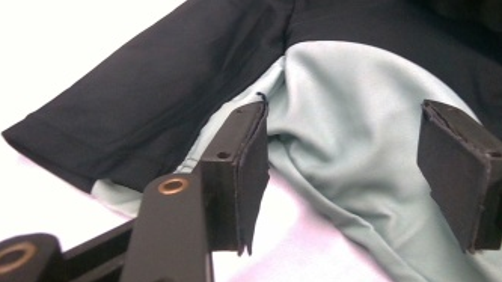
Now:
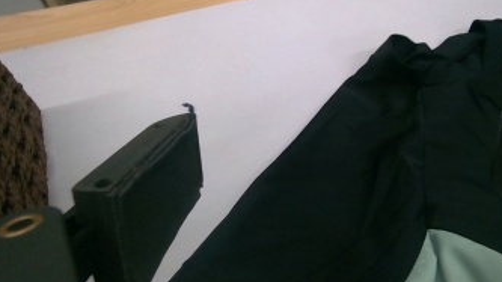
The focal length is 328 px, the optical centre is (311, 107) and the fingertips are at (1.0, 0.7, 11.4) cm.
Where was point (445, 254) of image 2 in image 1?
[289, 61]
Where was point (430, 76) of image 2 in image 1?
out of view
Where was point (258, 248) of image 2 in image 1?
[110, 99]
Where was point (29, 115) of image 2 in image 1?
out of view
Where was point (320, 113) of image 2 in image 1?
out of view
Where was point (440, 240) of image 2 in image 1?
[287, 51]
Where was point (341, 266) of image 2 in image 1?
[192, 99]
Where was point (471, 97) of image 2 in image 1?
out of view
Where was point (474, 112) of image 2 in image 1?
out of view
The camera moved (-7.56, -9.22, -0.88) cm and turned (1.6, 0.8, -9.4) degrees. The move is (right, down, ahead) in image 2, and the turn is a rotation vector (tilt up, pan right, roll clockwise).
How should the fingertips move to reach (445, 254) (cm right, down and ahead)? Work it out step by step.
Match in image 1: (289, 61)
Lens distortion: small
Corrected for the turn = (289, 61) rotated by (-1.6, -0.8, 9.4) degrees = (292, 67)
Shift in y = 67 - 254 = -187 px
Pixels from centre = 67 - 107 = -40 px
Depth = (focal length × move down - pixels from centre × move ahead) / shift = (328 × (-9.22) - (-40) × (-0.88)) / (-187) = (-3024.16 - 35.2) / (-187) = -3059.36 / (-187) = 16.4 cm
Right of the camera = (x - centre x) × depth / focal length = (445 - 311) × 16.4 / 328 = 6.7 cm
Down from the camera = (y - centre y) × depth / focal length = (254 - 107) × 16.4 / 328 = 7.3 cm
From the fingertips = (right, down, depth) - fingertips = (6.7, 7.3, 16.4) - (1.0, 0.7, 11.4) = (5.7, 6.6, 5.0) cm
Between the fingers? no
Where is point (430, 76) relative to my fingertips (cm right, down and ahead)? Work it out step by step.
Match in image 1: out of view, so can't triangulate
Depth by eye ≈ 26.3 cm
Right of the camera = (x - centre x) × depth / focal length = (430 - 311) × 26.3 / 328 = 9.5 cm
Down from the camera = (y - centre y) × depth / focal length = (76 - 107) × 26.3 / 328 = -2.5 cm
From the fingertips = (right, down, depth) - fingertips = (9.5, -2.5, 26.3) - (1.0, 0.7, 11.4) = (8.5, -3.2, 14.9) cm
Between the fingers? no
